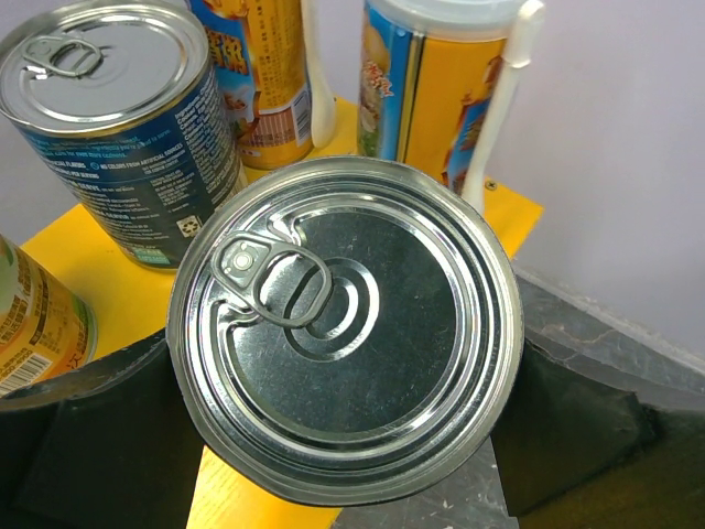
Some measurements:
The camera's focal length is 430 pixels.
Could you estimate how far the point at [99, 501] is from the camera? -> Somewhere near 75 millimeters.
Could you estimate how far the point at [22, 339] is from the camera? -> Somewhere near 175 millimeters.
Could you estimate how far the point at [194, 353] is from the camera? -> Somewhere near 100 millimeters.
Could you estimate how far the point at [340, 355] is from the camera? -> Somewhere near 99 millimeters.
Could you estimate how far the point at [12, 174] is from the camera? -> Somewhere near 551 millimeters.
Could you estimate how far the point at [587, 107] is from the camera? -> Somewhere near 414 millimeters.
